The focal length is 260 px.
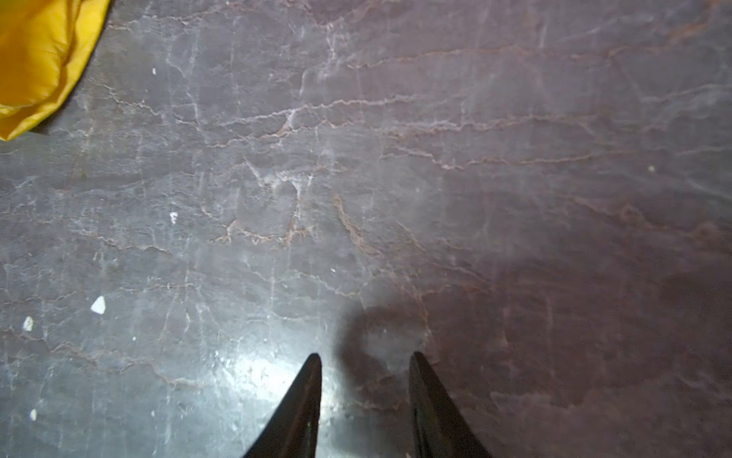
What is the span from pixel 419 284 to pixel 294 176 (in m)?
0.07

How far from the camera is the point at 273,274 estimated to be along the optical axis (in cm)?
11.7

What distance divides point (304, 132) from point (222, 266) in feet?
0.23

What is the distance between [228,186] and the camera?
126 millimetres

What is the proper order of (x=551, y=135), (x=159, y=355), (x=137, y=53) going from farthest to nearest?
(x=137, y=53)
(x=159, y=355)
(x=551, y=135)

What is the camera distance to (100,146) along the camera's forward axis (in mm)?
145

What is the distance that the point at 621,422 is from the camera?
0.288 feet

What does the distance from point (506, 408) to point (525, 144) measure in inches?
3.74

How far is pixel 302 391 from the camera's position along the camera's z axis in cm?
7.4

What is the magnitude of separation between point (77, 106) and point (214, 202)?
0.11 m

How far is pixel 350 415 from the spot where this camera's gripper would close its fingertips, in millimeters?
25

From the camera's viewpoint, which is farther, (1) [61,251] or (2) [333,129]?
(1) [61,251]

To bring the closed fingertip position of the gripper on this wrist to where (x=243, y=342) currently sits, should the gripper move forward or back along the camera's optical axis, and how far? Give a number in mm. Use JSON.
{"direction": "forward", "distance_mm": 22}

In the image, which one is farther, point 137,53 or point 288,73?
point 137,53

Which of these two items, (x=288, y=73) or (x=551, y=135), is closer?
(x=551, y=135)

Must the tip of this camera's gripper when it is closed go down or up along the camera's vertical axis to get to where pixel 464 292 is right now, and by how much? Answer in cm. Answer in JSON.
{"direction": "up", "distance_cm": 2.5}

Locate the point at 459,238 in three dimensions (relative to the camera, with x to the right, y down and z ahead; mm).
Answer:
(40, 6, 104)

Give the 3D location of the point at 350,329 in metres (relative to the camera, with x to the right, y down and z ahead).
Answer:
(-0.005, 0.042, 0.108)

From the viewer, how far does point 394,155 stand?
0.11 metres

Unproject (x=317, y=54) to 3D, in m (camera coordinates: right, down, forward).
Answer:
(-0.021, -0.077, 0.125)

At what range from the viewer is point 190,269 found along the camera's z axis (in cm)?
12.5

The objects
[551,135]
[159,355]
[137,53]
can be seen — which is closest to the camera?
[551,135]

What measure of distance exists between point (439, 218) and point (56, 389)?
0.21 metres

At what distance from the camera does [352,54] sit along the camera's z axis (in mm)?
122

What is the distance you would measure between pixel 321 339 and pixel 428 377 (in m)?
0.05

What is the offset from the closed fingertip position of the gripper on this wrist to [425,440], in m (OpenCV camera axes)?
(0.020, 0.011, -0.017)

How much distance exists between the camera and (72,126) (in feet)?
0.49
